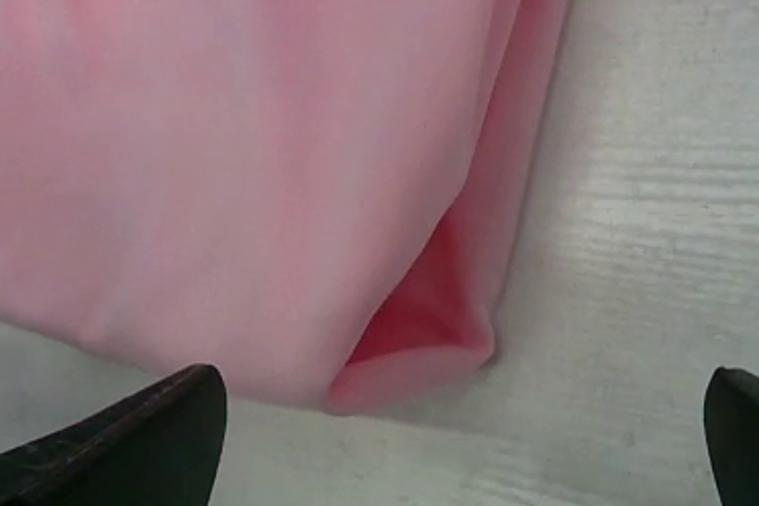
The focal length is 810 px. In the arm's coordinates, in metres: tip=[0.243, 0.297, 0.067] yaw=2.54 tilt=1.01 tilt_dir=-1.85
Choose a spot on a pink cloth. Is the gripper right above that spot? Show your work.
Pink cloth: at (280, 11)
Spot straight below the gripper: (567, 360)
Offset right in the picture ≈ -0.072 m
Offset up in the picture ≈ 0.094 m
Picture right, in the arm's axes = (cos(yaw), sin(yaw)) = (cos(2.54), sin(2.54)) = (-0.824, 0.566)
Picture up, in the arm's axes = (-sin(yaw), cos(yaw)) = (-0.566, -0.824)
Move = offset right · picture right + offset up · picture up = -0.072 · (-0.824, 0.566) + 0.094 · (-0.566, -0.824) = (0.006, -0.118) m
Target = tip + move = (0.243, 0.297) + (0.006, -0.118) = (0.249, 0.179) m
Length of the move = √(0.006² + (-0.118)²) = 0.118 m
Lined up (within 0.02 m)? 0.118 ≥ 0.02, so no
